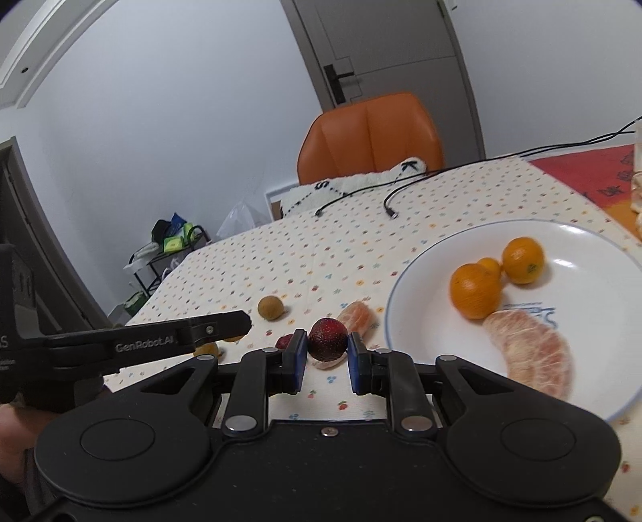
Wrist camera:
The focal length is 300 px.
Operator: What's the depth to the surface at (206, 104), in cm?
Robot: 149.5
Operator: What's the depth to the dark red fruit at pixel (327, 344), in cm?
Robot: 13.3
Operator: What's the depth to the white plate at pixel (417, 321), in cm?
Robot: 20.8
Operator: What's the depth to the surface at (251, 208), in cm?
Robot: 166.5
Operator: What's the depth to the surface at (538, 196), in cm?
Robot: 33.3
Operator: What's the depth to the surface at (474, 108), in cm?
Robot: 143.2
